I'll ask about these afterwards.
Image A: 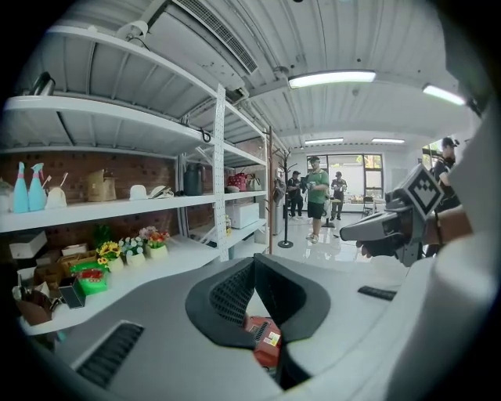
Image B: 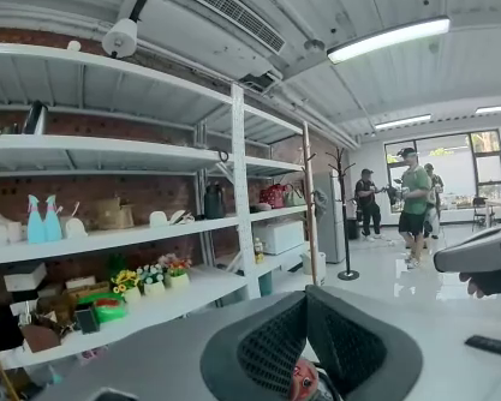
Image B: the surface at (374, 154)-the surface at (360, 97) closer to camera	the surface at (360, 97)
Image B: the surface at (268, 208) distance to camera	5 feet
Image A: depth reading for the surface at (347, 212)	15 feet
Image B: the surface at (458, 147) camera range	9 feet
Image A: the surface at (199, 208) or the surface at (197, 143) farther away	the surface at (199, 208)
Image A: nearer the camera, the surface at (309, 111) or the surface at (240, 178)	the surface at (240, 178)
